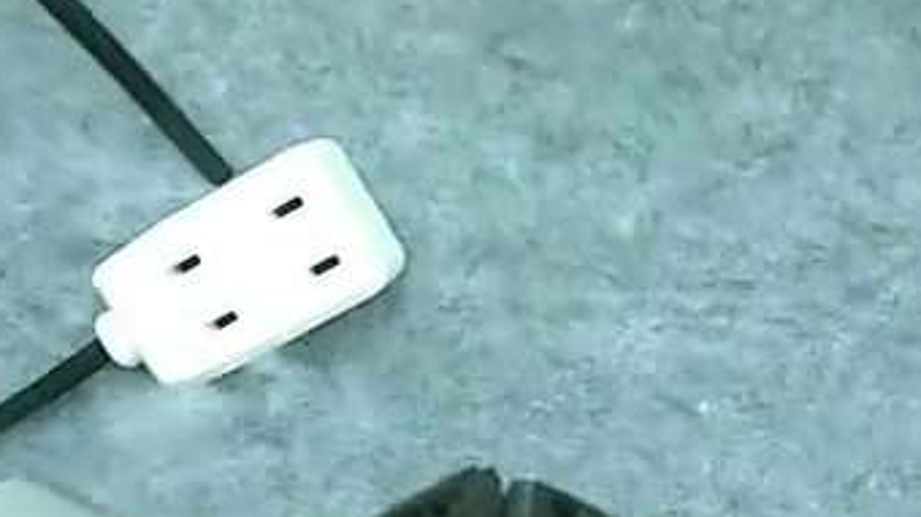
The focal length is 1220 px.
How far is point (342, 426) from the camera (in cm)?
24.3
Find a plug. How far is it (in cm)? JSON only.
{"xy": [283, 247], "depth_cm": 21.4}
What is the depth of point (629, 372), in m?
0.241
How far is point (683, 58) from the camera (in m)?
0.228
